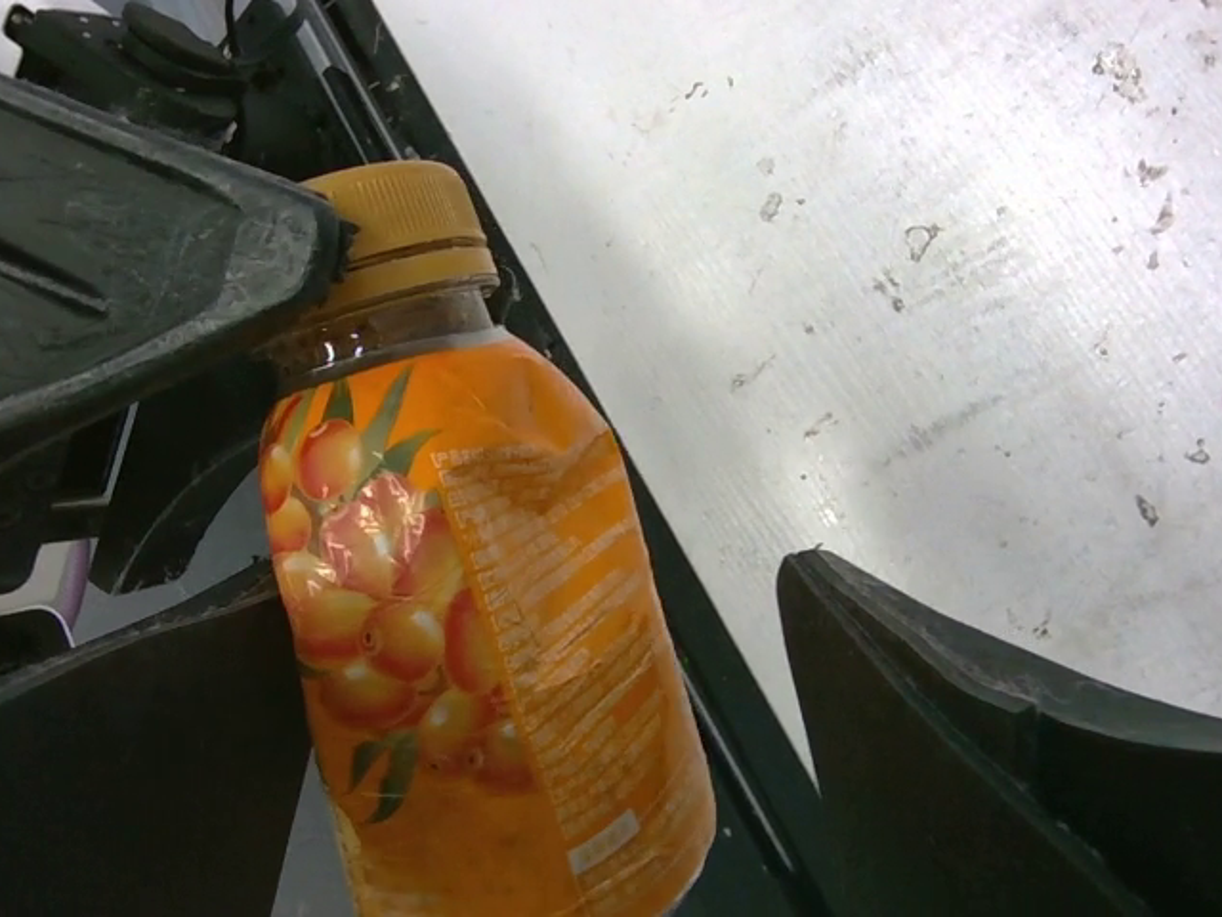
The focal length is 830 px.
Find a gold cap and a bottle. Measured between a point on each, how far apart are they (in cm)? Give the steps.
Gold cap: at (405, 199), depth ~ 10.8 cm
Bottle: at (512, 763), depth ~ 10.2 cm
Difference in the image plane ~ 7.3 cm
Depth difference = 10.8 - 10.2 = 0.6 cm
Total distance = sqrt(difference in the image plane**2 + depth difference**2) = sqrt(7.3**2 + 0.6**2) = 7.3 cm
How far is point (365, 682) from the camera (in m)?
0.102
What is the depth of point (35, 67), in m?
0.328
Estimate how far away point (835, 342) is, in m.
0.325
